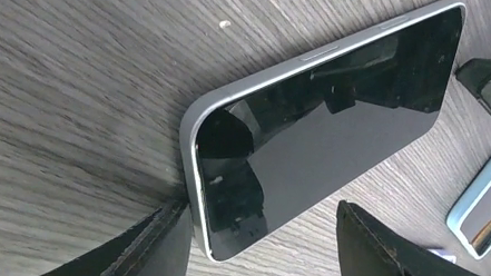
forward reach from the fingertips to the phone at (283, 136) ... 22 millimeters.
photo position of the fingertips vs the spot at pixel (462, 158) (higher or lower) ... Lower.
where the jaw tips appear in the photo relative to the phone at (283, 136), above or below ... Below.
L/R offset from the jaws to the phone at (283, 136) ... Right by 8 millimeters.
